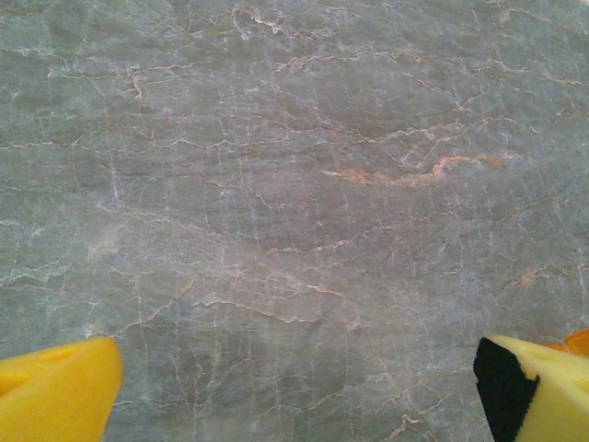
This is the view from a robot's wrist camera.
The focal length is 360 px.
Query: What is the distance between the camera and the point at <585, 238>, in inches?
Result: 12.5 in
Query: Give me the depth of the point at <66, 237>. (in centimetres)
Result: 19.2 cm
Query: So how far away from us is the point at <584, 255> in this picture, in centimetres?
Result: 31.3 cm
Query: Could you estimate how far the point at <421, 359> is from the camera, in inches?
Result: 9.5 in
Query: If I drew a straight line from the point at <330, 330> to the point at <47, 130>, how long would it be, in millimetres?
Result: 202 mm
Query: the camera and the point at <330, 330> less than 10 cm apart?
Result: no
